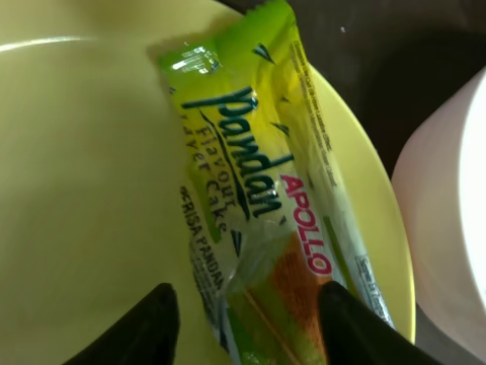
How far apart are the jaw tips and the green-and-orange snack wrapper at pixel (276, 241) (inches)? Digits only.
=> 0.8
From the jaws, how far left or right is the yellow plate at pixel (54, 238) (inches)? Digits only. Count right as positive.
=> -2.3
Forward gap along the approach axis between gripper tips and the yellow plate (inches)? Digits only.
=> 0.5
